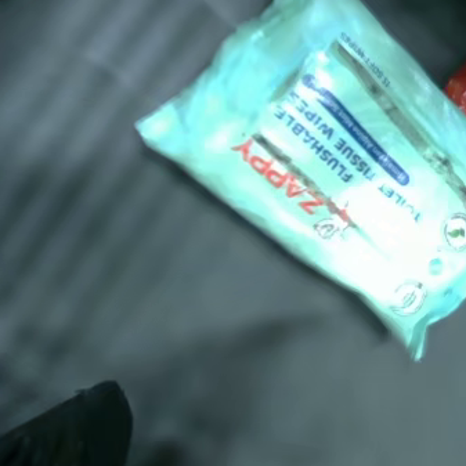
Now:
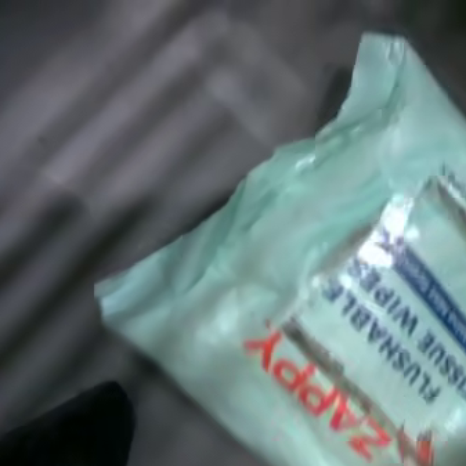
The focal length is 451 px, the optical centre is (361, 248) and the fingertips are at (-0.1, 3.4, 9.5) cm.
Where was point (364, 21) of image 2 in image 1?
out of view
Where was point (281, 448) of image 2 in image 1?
[259, 208]
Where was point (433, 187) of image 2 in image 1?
[335, 46]
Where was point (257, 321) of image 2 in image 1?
[238, 134]
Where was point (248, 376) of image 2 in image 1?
[236, 166]
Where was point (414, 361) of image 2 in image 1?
[334, 156]
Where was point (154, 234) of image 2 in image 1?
[167, 90]
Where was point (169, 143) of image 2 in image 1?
[167, 27]
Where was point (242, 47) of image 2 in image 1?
out of view
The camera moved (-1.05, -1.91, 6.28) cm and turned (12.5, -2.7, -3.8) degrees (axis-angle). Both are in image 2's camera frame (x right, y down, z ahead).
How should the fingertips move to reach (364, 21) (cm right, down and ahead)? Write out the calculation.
In image 1: out of view, so can't triangulate
Depth by eye ≈ 10.5 cm
Right of the camera = (x - centre x) · depth / focal length = (364 - 361) · 10.5 / 451 = 0.1 cm
Down from the camera = (y - centre y) · depth / focal length = (21 - 248) · 10.5 / 451 = -5.3 cm
From the fingertips = (right, down, depth) - fingertips = (0.1, -5.3, 10.5) - (-0.1, 3.4, 9.5) = (0.2, -8.7, 1.0) cm
Between the fingers? no
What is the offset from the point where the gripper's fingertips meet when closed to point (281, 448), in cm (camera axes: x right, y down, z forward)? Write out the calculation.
In image 1: (259, 208)
Lens distortion: small
Corrected for the turn = (259, 208) rotated by (-12.5, 2.7, 3.8) degrees = (281, 301)
Disparity in y = 301 - 448 = -147 px
Pixels from centre = 301 - 248 = 53 px
Depth = (focal length · move down - pixels from centre · move ahead) / disparity = (451 · (-1.91) - 53 · 6.28) / (-147) = (-861.41 - 332.84) / (-147) = -1194.25 / (-147) = 8.1 cm
Right of the camera = (x - centre x) · depth / focal length = (281 - 361) · 8.1 / 451 = -1.4 cm
Down from the camera = (y - centre y) · depth / focal length = (448 - 248) · 8.1 / 451 = 3.6 cm
From the fingertips = (right, down, depth) - fingertips = (-1.4, 3.6, 8.1) - (-0.1, 3.4, 9.5) = (-1.3, 0.2, -1.4) cm
Between the fingers? yes
